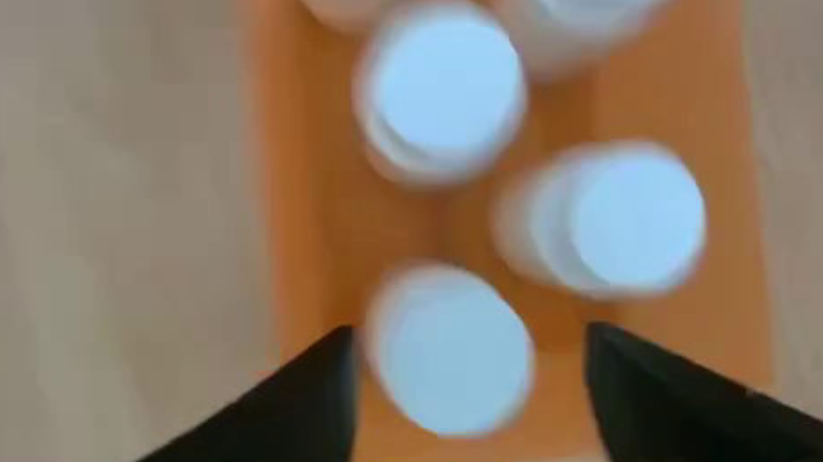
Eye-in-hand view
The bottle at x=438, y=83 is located 2.2 in from the end effector's fingertips.
